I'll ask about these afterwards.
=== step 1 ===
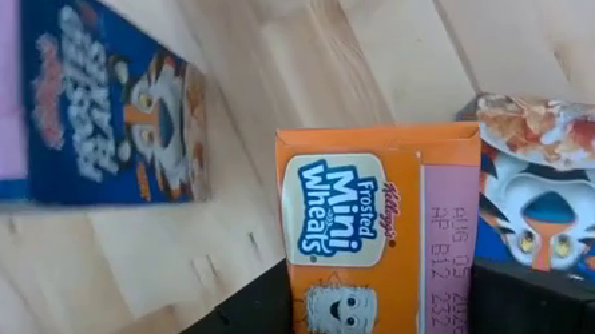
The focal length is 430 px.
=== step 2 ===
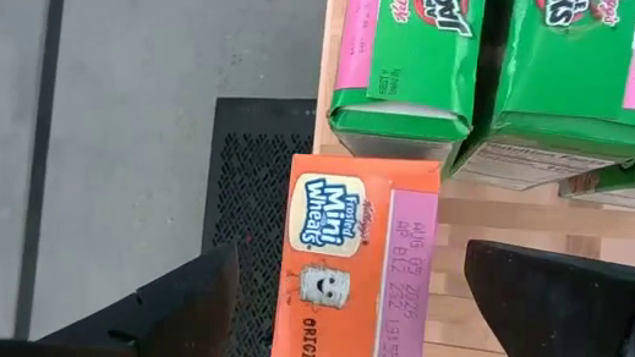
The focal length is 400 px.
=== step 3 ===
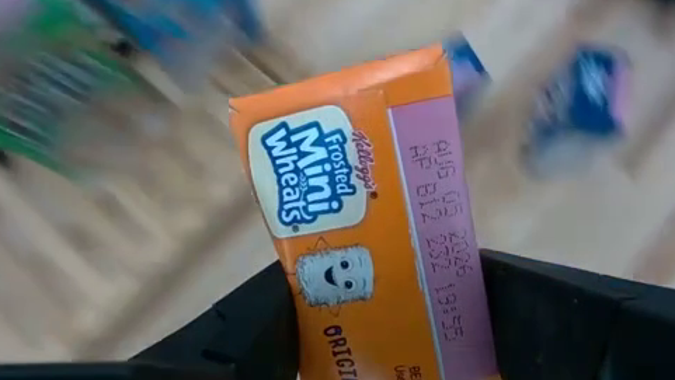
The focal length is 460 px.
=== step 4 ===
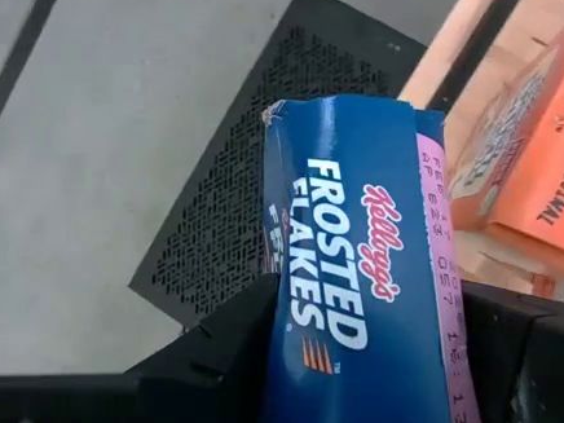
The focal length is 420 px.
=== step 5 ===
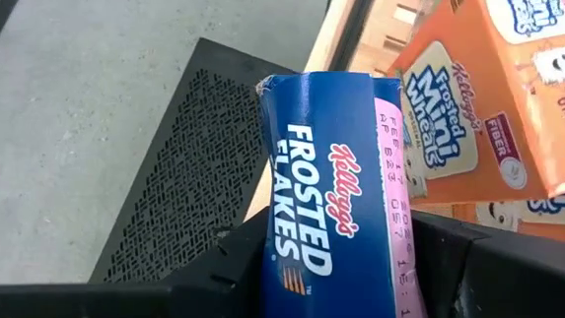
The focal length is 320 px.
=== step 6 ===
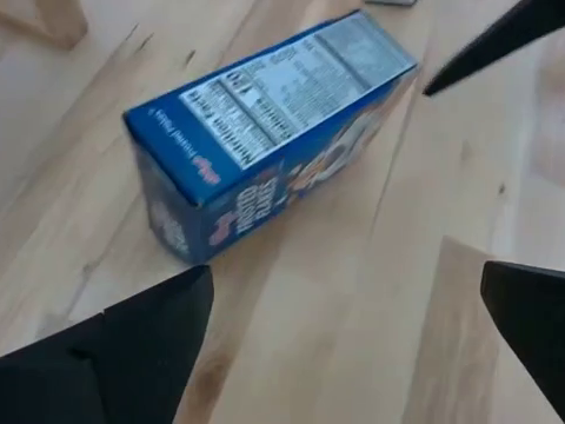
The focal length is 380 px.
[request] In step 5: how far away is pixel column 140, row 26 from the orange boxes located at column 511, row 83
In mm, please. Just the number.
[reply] 1496
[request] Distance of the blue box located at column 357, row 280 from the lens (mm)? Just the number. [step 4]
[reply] 71
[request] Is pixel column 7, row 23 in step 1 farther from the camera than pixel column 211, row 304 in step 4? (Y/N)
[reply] N.
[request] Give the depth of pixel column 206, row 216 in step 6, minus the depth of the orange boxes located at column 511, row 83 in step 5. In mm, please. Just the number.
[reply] 49
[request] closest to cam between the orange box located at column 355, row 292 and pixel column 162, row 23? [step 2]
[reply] orange box located at column 355, row 292
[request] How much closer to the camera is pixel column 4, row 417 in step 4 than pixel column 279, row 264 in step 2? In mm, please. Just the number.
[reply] 646
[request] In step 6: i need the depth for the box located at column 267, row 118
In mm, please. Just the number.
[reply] 140
